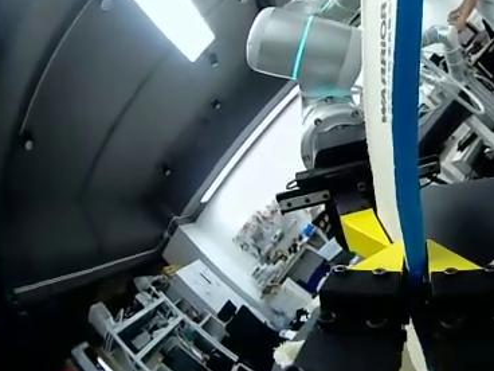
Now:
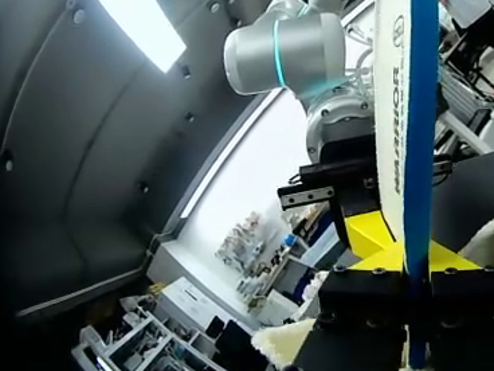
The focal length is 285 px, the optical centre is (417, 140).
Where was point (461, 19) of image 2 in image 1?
[492, 21]
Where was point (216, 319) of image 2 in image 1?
[229, 303]
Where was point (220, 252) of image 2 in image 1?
[238, 237]
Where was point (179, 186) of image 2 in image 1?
[201, 170]
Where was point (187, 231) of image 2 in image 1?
[206, 215]
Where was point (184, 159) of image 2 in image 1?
[208, 144]
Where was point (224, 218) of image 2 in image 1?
[244, 204]
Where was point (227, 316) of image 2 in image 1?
[240, 301]
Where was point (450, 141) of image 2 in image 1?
[474, 145]
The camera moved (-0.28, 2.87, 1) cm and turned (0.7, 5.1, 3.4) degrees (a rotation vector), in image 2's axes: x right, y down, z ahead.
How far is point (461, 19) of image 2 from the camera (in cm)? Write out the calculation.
Same point in image 1: (492, 21)
Lens distortion: too large to triangulate
Depth by eye ≈ 217.7 cm
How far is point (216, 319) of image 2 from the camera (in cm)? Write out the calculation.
Same point in image 1: (229, 303)
Lens distortion: too large to triangulate
Depth by eye ≈ 204.5 cm
